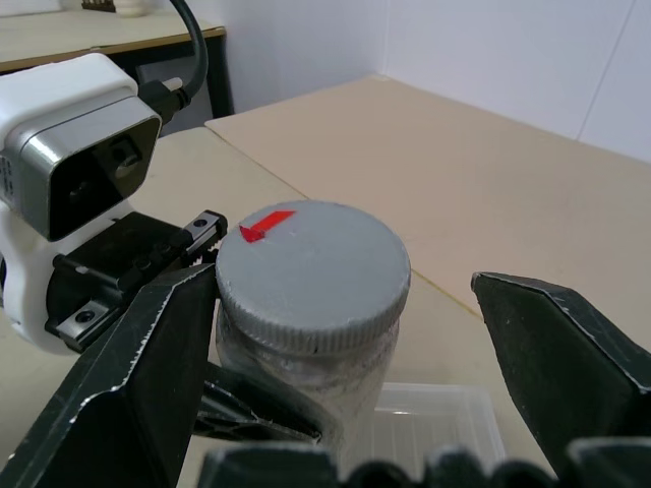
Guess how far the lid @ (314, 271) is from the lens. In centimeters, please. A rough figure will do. Approx. 10 cm
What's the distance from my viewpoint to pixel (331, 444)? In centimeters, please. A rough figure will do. Approx. 11 cm
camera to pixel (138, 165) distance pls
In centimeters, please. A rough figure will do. Approx. 14 cm
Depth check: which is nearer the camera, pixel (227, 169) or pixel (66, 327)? Pixel (66, 327)
